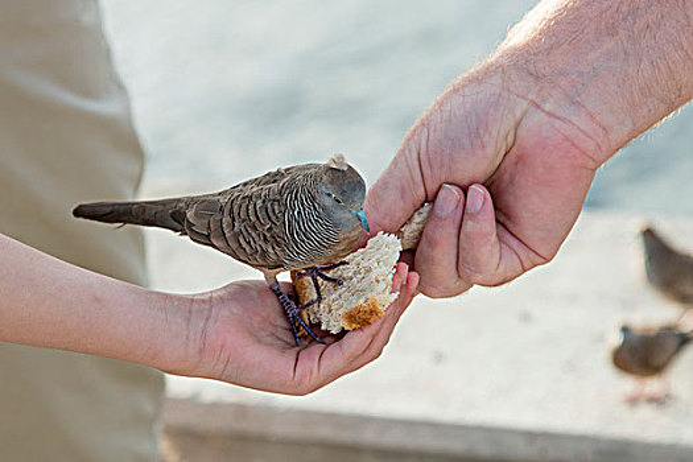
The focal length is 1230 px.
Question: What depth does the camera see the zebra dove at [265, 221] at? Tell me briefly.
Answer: The zebra dove at [265, 221] sits about 85.4 cm away.

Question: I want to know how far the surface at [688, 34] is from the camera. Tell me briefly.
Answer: Close to 87.7 cm.

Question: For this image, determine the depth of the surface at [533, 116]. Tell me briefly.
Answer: It's about 91.4 cm away.

